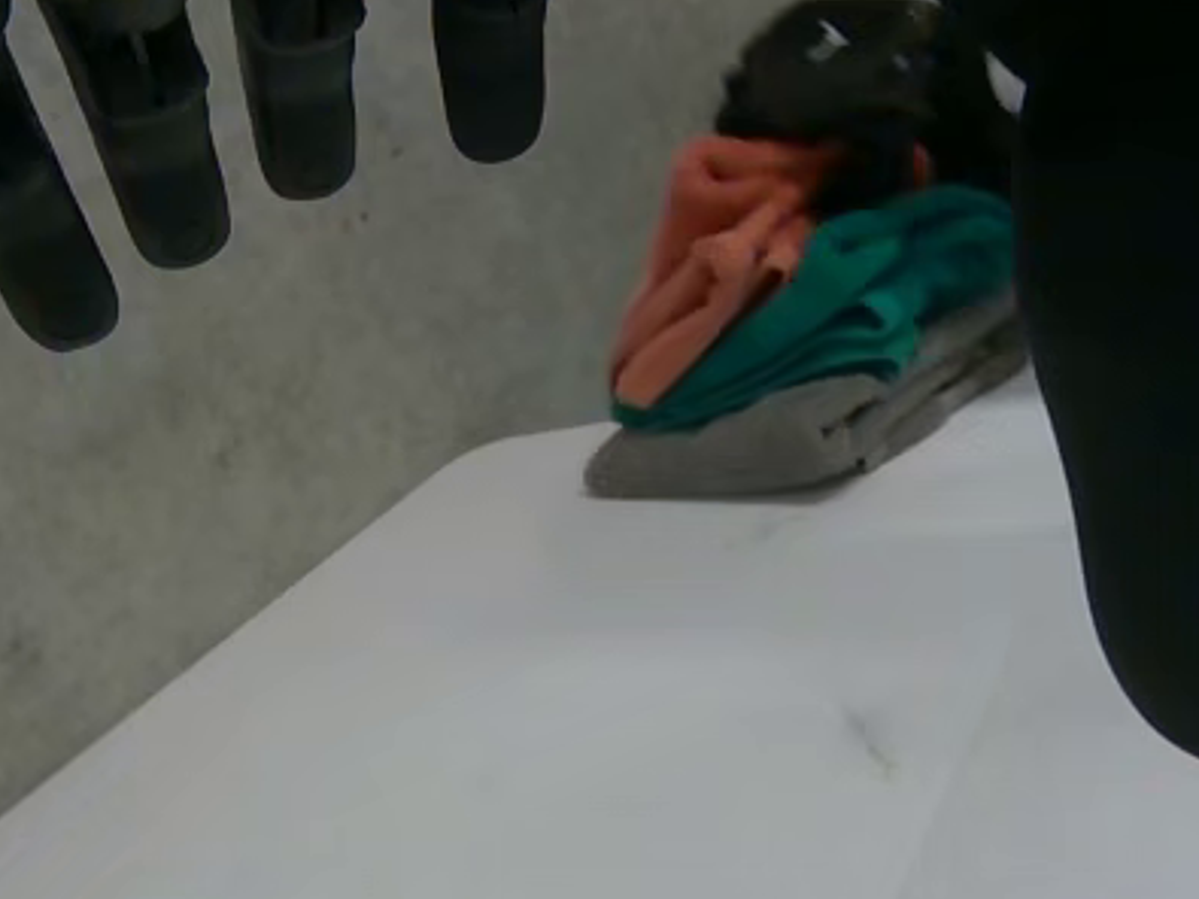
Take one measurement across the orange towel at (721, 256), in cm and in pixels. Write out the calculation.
Real size ≈ 13.7 cm
Edge pixels: (678, 377), (764, 140)
Size in pixels = √((764 − 678)² + (377 − 140)²) = 252 px
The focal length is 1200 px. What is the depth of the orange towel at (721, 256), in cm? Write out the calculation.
Distance from the camera = focal length × real size / size in pixels = 1200 × 13.7 / 252 = 65.2 cm
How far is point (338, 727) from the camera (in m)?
0.62
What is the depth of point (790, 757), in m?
0.44
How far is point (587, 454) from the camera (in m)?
0.87
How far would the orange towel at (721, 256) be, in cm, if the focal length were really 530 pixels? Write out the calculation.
Distance from the camera = focal length × real size / size in pixels = 530 × 13.7 / 252 = 28.8 cm
